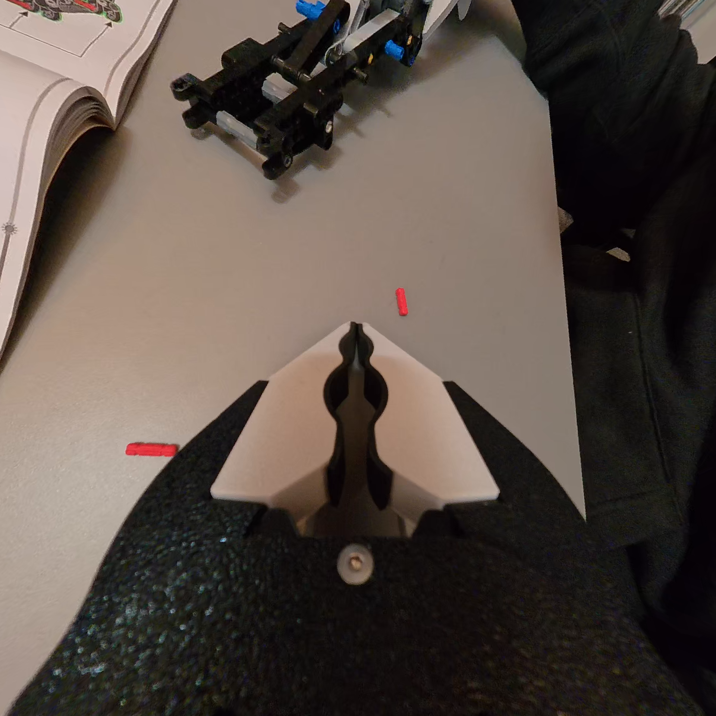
range to the spot at pixel <131, 251> ... 12.8 centimetres
the small red peg located at <401, 301> z-depth ... 16.7 centimetres
viewer distance to the spot at pixel <655, 634> ... 18.4 centimetres
depth of the spot at pixel <50, 299> ... 11.4 centimetres
depth difference (the spot at pixel <560, 109> farther than the spot at pixel <202, 148>) ... 13.8 centimetres
depth at the spot at pixel <14, 220> ... 10.3 centimetres
distance camera to the spot at pixel <339, 257> ... 16.4 centimetres
